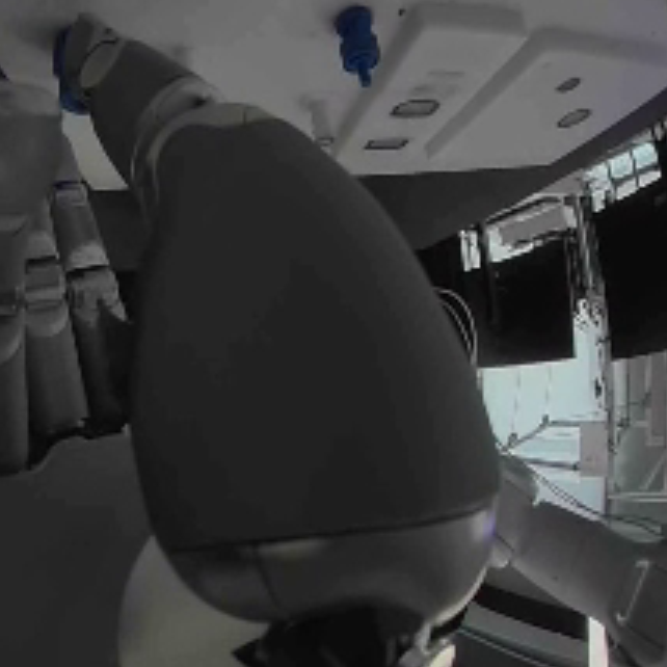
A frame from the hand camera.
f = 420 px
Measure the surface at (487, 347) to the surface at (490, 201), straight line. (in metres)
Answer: Looks like 1.412 metres.
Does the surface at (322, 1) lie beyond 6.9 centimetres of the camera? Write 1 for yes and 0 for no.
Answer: 1
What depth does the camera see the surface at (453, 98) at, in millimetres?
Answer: About 191 millimetres.
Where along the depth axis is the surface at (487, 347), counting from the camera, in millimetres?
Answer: The camera is 1794 millimetres from the surface at (487, 347).
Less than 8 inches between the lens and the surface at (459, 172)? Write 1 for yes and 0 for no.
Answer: 0
